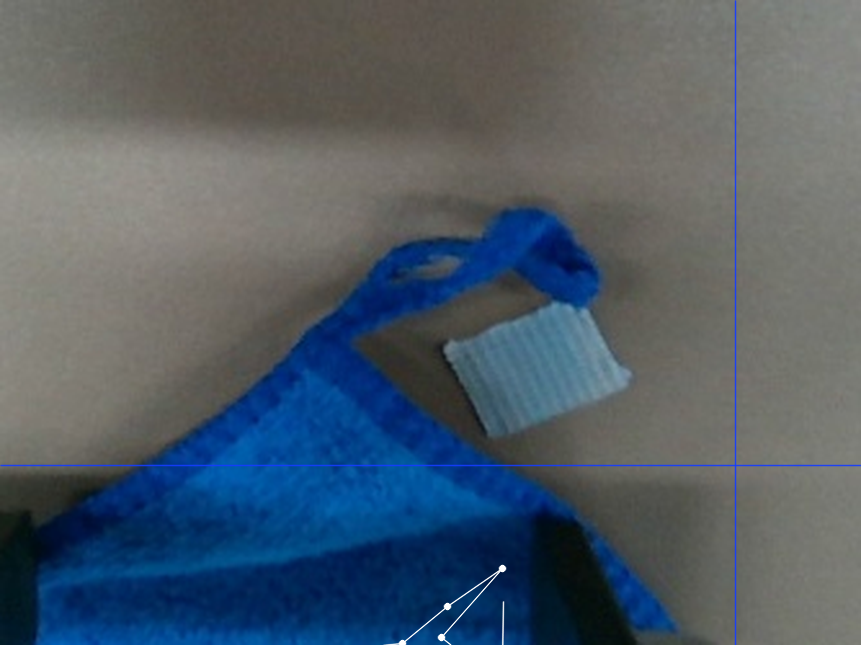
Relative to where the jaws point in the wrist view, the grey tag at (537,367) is 0.03 m up.
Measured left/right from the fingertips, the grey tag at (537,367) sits 0.04 m right.
